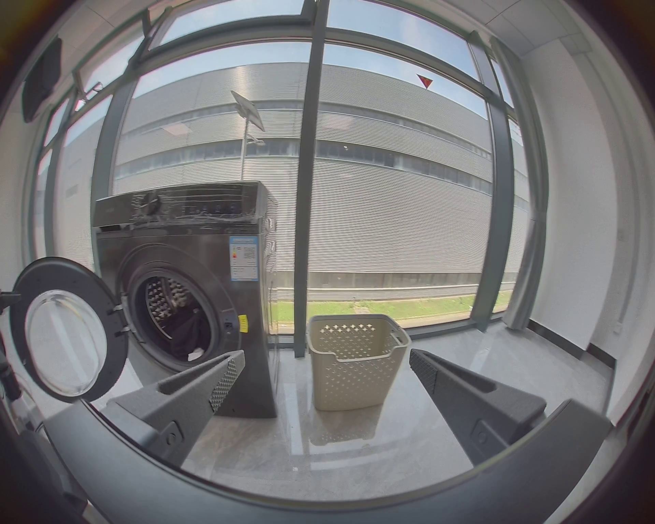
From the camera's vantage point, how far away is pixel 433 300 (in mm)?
1142

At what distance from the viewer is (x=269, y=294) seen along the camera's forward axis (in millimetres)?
538

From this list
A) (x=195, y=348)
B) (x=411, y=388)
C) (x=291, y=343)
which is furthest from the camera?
(x=291, y=343)

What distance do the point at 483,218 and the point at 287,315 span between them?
1.57 meters

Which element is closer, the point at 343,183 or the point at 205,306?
the point at 205,306

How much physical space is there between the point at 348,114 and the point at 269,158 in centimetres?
49.1

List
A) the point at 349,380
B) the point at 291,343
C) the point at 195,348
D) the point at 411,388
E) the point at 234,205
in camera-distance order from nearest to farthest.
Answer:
the point at 234,205 → the point at 195,348 → the point at 349,380 → the point at 411,388 → the point at 291,343

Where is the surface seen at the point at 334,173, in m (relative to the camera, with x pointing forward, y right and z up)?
(0.853, 0.041, 0.453)

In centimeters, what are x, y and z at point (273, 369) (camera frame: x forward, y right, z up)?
(57.2, -19.1, -39.5)

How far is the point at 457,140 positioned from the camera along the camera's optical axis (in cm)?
89.8

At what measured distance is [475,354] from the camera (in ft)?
2.92

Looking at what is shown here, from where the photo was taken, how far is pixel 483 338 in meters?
1.05

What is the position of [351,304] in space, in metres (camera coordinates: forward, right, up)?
(1.035, 0.149, -0.258)

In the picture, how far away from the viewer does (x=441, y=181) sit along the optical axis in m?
0.96

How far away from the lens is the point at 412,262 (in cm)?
102.7

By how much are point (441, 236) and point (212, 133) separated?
5.017 feet

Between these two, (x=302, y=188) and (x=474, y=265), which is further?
(x=474, y=265)

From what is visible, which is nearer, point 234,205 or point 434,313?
point 234,205

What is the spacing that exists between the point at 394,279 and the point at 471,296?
827mm

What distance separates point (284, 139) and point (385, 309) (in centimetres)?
117.6

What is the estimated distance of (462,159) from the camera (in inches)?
36.64

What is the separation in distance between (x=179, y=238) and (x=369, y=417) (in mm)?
911

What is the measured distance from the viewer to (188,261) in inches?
14.80
